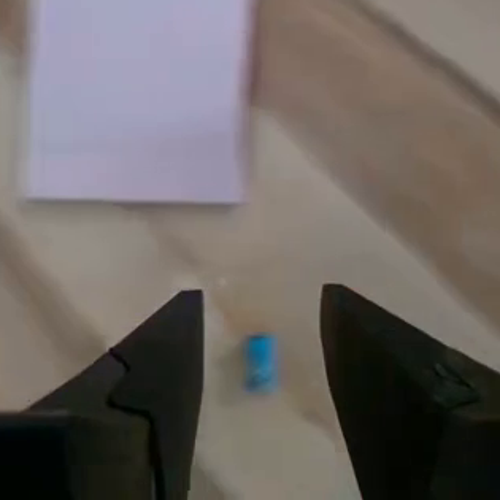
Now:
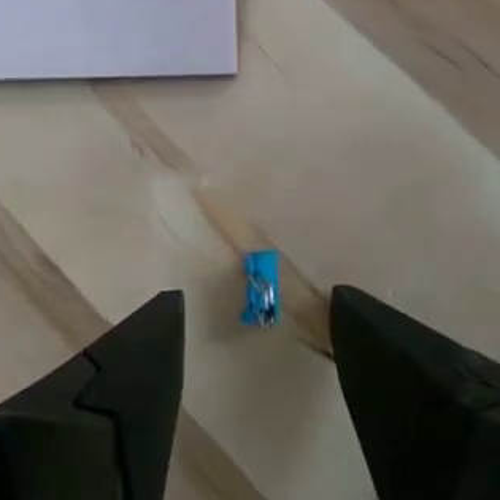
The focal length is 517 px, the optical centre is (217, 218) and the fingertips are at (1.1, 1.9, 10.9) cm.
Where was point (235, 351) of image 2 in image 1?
[240, 413]
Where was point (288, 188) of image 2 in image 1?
[279, 289]
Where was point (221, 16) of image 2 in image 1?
[230, 161]
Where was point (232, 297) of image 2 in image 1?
[238, 372]
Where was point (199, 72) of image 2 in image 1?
[211, 199]
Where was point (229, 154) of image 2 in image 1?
[235, 262]
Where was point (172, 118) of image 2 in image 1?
[193, 234]
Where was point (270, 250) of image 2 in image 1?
[267, 335]
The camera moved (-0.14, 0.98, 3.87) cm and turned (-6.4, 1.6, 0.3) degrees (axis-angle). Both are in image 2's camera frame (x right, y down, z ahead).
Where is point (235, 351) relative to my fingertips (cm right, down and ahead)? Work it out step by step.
In image 1: (240, 413)
Lens distortion: small
Corrected for the turn = (240, 413) rotated by (6.4, -1.6, -0.3) degrees = (226, 349)
Shift in x = 226 - 235 = -9 px, too small to triangulate
Depth ≈ 11.5 cm
Right of the camera = (x - centre x) × depth / focal length = (235 - 217) × 11.5 / 517 = 0.4 cm
Down from the camera = (y - centre y) × depth / focal length = (351 - 218) × 11.5 / 517 = 3.0 cm
From the fingertips = (right, down, depth) - fingertips = (0.4, 3.0, 11.5) - (1.1, 1.9, 10.9) = (-0.7, 1.1, 0.6) cm
Would the fingertips close on that exact spot? maybe
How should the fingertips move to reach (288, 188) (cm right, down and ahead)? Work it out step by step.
In image 1: (279, 289)
Lens distortion: small
Corrected for the turn = (279, 289) rotated by (6.4, -1.6, -0.3) degrees = (264, 230)
Shift in y = 230 - 188 = 42 px
Pixels from centre = 230 - 218 = 12 px
Depth = (focal length × move down - pixels from centre × move ahead) / shift = (517 × 0.98 - 12 × 3.87) / 42 = (506.66 - 46.44) / 42 = 460.22 / 42 = 11.0 cm
Right of the camera = (x - centre x) × depth / focal length = (288 - 217) × 11.0 / 517 = 1.5 cm
Down from the camera = (y - centre y) × depth / focal length = (188 - 218) × 11.0 / 517 = -0.6 cm
From the fingertips = (right, down, depth) - fingertips = (1.5, -0.6, 11.0) - (1.1, 1.9, 10.9) = (0.4, -2.5, 0.1) cm
Would the fingertips close on that exact spot? no
